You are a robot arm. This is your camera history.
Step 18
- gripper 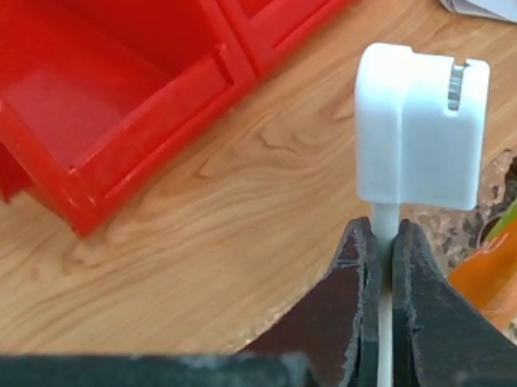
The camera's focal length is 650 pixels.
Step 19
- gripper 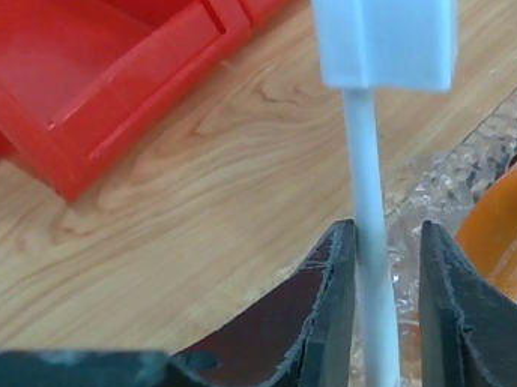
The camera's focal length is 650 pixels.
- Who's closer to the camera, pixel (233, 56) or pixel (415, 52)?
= pixel (415, 52)
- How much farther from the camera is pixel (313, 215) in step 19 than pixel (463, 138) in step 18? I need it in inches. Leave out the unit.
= 7.6
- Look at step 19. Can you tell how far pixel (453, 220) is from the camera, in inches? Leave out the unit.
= 8.4
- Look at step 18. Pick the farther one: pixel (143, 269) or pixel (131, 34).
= pixel (131, 34)
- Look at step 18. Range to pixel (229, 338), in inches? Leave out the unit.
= 11.7
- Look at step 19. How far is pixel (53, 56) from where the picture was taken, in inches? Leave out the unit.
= 13.4
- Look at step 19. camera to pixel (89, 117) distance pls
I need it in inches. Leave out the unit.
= 10.6
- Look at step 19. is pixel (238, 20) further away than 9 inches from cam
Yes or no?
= Yes
